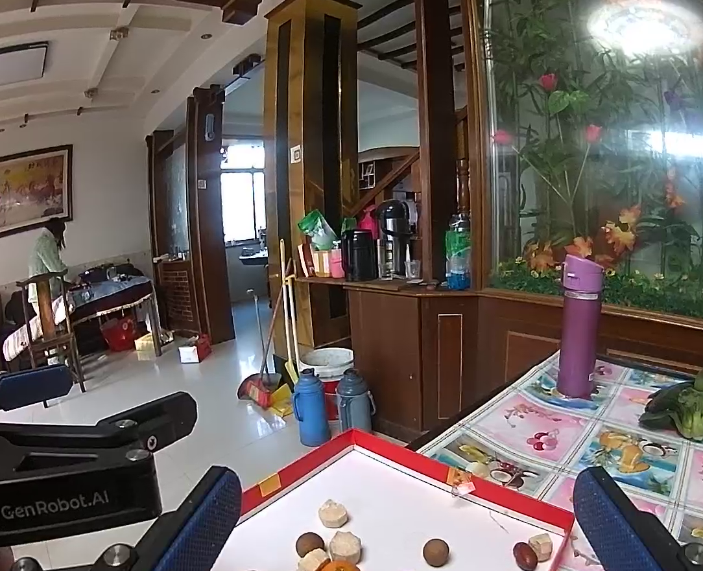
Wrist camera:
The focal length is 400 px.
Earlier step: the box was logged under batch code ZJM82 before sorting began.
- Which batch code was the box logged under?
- ZJM82
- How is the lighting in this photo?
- The room is well lit, with a bright window in the back and strong glare on the glass at the upper right.
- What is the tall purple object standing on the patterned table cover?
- It is a purple bottle or flask with a lid.
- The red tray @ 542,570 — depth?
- Maybe 0.24 m.
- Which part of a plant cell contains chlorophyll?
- The chloroplast
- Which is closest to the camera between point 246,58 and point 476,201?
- Point 476,201 sits closer.
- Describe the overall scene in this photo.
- This is a large room with a glossy pale floor, dark wood trim and a glass panel with plants and flowers behind it. In the foreground, gripper parts frame a shallow box holding several small items, next to a table with a patterned cover. Further back, a person is near a table on the left.
